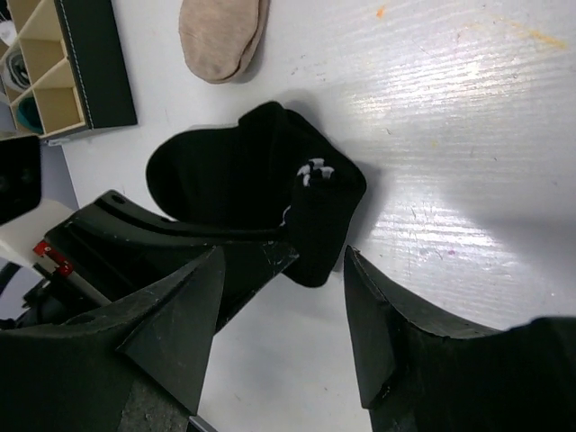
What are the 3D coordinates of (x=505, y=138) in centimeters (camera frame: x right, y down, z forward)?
(8.7, -3.1, 14.5)

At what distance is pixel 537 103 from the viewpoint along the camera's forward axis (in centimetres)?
13.4

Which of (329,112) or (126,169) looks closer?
(329,112)

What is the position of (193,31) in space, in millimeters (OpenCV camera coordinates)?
(-73, -131, 251)

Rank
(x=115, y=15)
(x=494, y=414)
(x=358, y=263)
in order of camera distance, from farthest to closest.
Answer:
(x=115, y=15) → (x=358, y=263) → (x=494, y=414)

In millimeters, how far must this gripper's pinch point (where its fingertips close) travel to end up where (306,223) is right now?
48

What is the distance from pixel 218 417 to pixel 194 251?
0.33 m

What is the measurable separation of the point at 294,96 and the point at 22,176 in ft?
0.52

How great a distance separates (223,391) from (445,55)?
1.288 feet

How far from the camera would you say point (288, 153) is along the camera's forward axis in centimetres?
21.9

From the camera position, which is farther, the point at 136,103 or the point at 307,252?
the point at 136,103

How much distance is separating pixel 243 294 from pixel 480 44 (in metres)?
0.17

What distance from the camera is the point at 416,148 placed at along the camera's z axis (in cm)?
17.2

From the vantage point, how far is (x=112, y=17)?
0.34m

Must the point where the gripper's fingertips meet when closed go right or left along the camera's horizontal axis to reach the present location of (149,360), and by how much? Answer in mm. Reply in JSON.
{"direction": "left", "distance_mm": 26}

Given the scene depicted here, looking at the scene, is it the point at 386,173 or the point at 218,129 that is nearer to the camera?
the point at 386,173

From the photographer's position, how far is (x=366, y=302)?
0.327 feet

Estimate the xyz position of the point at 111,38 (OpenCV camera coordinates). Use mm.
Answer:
(-180, -172, 343)

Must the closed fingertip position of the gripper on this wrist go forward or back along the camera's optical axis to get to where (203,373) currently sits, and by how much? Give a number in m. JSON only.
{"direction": "back", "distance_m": 0.030}

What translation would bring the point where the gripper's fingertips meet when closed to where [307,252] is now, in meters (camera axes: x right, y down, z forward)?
(0.012, 0.004, 0.057)

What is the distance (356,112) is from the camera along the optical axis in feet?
0.62

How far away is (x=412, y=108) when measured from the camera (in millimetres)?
168

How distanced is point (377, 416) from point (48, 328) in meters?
0.08

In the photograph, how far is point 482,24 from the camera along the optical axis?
140 millimetres

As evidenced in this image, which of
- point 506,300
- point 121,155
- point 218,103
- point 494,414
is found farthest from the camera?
point 121,155

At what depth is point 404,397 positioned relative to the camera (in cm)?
6.6

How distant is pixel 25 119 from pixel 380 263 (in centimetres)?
51.1
